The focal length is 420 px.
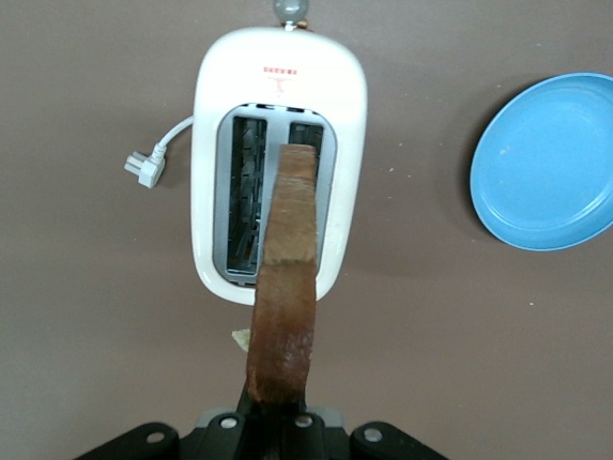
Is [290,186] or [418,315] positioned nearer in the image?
[290,186]

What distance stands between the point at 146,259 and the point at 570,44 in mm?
535

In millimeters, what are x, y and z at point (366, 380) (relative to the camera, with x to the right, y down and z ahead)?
(86, 216, 595)

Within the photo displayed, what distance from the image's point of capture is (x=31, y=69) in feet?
1.418

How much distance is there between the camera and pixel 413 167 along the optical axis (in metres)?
0.477

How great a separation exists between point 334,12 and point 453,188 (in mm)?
234

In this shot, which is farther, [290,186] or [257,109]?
[257,109]

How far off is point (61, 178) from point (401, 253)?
16.37 inches

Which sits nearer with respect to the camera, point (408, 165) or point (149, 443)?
point (149, 443)

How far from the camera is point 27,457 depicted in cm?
64.9

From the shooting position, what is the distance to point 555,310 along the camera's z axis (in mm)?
553

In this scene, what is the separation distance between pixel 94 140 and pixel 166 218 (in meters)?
0.117

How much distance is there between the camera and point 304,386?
0.127 meters

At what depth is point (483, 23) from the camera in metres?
0.421

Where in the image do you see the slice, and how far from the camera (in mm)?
(286,281), 124 mm

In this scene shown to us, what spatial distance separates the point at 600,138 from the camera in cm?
45.7

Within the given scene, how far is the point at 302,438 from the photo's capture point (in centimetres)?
10.9

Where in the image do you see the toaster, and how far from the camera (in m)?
(213, 132), 0.300 m

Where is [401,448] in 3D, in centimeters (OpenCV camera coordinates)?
(2.4, 5.5, 10.3)
